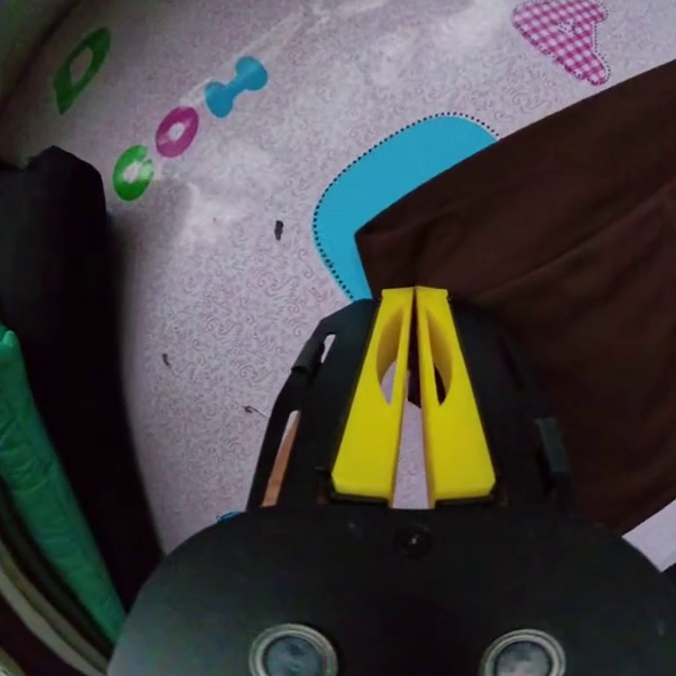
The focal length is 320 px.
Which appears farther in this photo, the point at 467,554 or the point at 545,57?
the point at 545,57

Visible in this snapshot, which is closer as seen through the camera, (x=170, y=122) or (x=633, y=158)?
(x=633, y=158)

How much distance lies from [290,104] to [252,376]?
7.32 inches

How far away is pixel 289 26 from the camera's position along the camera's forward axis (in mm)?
164

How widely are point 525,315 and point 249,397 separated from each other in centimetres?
19.5

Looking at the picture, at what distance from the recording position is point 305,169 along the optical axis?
0.187 m

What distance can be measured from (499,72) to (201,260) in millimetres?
242

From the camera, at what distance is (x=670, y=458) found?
17.8 centimetres

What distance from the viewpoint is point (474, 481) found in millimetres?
62

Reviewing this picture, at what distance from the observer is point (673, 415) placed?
0.168m

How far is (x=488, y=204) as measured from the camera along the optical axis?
0.165m

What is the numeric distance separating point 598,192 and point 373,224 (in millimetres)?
149

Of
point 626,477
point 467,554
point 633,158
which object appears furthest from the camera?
point 626,477

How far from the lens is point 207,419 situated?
244mm

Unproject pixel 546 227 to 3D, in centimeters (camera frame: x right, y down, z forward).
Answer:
(12.4, -6.5, 15.8)

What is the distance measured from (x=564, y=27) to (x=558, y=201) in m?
0.151

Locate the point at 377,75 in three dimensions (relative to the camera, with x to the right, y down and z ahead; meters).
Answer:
(0.018, -0.168, 0.163)

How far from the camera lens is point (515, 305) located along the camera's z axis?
172 mm

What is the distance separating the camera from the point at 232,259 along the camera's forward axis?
0.210 meters

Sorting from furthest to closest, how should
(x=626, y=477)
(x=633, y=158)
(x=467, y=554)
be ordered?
1. (x=626, y=477)
2. (x=633, y=158)
3. (x=467, y=554)

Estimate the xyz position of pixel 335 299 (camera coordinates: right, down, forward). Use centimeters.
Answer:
(-0.2, -2.4, 20.3)

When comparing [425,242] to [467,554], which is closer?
[467,554]

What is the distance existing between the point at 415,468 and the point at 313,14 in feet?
1.119
